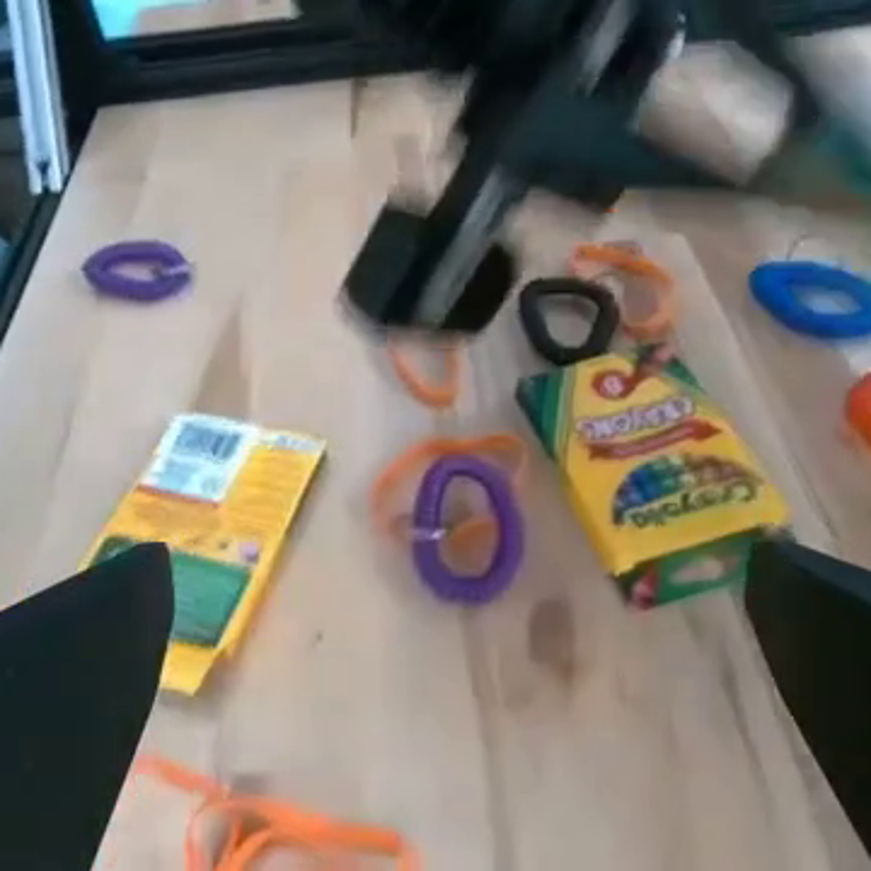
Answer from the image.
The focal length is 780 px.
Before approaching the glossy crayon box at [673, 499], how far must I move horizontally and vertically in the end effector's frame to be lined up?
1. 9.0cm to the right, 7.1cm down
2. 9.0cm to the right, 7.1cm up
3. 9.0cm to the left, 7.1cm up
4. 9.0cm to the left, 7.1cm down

1

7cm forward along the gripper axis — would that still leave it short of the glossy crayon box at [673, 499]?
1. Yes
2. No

1

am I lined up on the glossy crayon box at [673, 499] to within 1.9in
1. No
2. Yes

1

